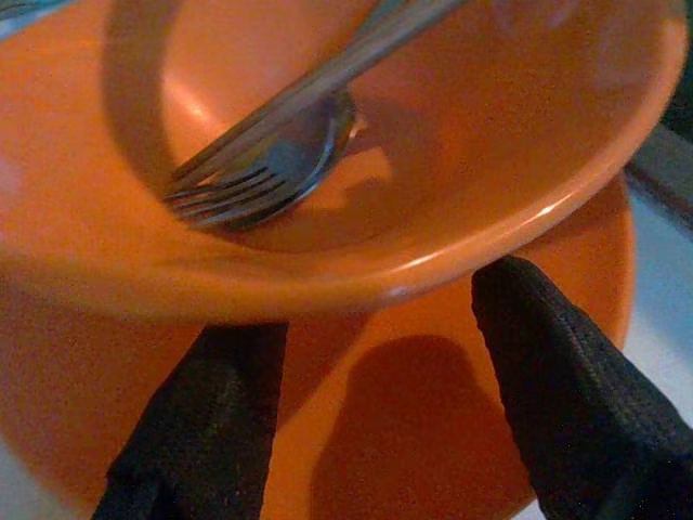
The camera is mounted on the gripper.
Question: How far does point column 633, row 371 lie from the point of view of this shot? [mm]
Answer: 63

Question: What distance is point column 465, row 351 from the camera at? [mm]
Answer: 105

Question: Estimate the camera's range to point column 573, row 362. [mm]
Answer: 64

